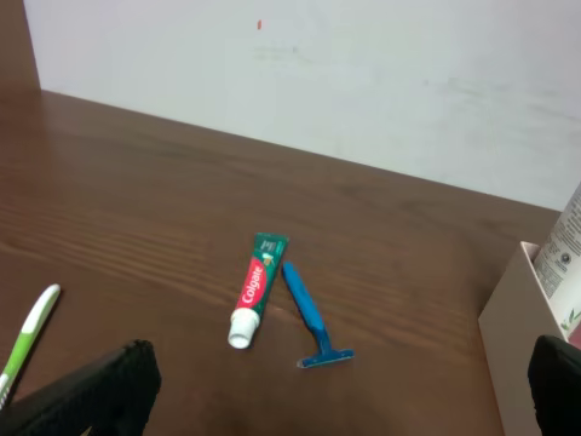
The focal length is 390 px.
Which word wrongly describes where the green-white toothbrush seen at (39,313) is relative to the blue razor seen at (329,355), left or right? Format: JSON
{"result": "right"}
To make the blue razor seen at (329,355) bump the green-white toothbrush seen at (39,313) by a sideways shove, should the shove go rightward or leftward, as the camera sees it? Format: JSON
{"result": "leftward"}
